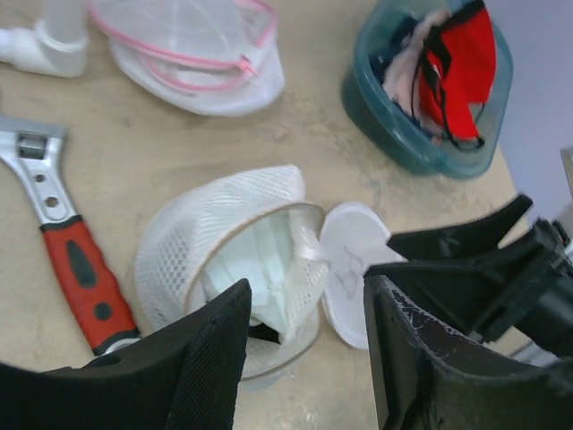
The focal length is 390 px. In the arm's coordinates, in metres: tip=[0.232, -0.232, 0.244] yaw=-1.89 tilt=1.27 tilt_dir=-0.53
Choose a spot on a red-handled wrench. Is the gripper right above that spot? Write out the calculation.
Red-handled wrench: pixel (23, 141)
Where the gripper would land: (178, 331)
Gap right in the image ≈ -0.139 m
Gap up in the image ≈ 0.134 m
Image right, in the arm's axes = (cos(yaw), sin(yaw)) = (cos(-1.89), sin(-1.89)) = (-0.314, -0.949)
Image up, in the arm's axes = (-sin(yaw), cos(yaw)) = (0.949, -0.314)
Move = gap right × image right + gap up × image up = -0.139 × (-0.314, -0.949) + 0.134 × (0.949, -0.314) = (0.171, 0.090) m
New position = tip + move = (0.232, -0.232) + (0.171, 0.090) = (0.403, -0.142) m
Length of the move = √(0.171² + 0.090²) = 0.193 m
Lined up (within 0.02 m)? 0.193 ≥ 0.02, so no
